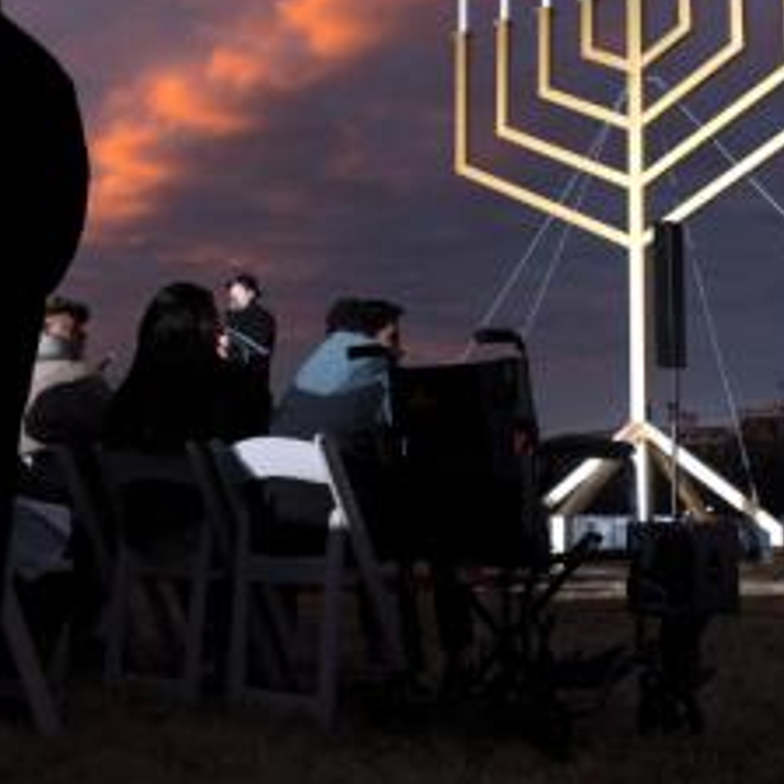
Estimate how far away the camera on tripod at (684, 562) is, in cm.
403.1
